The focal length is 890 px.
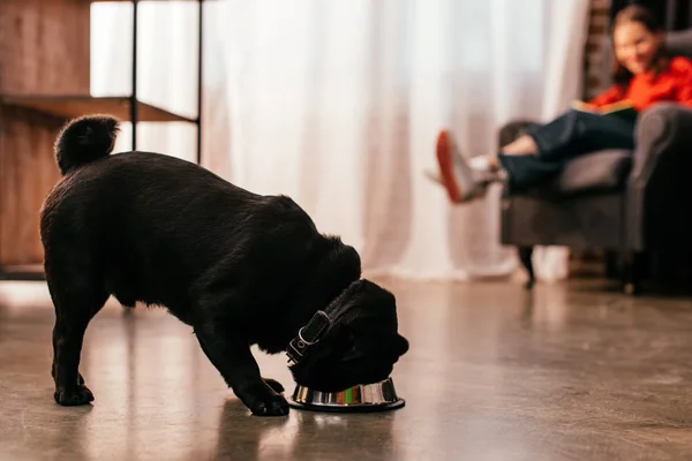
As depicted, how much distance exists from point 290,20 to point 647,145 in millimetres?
1892

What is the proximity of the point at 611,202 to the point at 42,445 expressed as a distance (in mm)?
2564

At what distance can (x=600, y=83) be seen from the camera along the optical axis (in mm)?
4242

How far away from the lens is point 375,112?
4180 mm

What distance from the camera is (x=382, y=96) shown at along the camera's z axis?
416cm

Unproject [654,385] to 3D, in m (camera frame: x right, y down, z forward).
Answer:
(0.49, 0.25, 1.42)

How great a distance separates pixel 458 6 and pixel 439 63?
0.28 m

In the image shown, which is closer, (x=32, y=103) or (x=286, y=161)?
(x=32, y=103)

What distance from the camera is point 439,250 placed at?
161 inches

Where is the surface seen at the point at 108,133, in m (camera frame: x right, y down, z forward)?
(-0.34, -0.14, 1.29)

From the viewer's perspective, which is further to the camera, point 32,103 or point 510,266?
point 510,266

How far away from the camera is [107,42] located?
415 cm

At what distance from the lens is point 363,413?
1.18m

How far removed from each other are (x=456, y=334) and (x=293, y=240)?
995 millimetres

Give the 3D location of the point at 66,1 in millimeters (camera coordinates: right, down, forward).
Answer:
(-890, -728, 2836)

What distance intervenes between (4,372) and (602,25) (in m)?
3.52

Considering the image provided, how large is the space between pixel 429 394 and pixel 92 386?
1.66 ft

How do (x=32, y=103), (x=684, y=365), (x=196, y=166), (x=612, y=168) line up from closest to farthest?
(x=196, y=166), (x=684, y=365), (x=32, y=103), (x=612, y=168)

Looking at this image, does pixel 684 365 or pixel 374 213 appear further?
pixel 374 213

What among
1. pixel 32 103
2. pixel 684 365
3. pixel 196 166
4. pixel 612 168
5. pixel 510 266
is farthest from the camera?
pixel 510 266

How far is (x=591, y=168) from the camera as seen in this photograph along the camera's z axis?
3.19 meters

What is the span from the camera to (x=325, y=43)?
420 centimetres

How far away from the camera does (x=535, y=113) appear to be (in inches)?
163
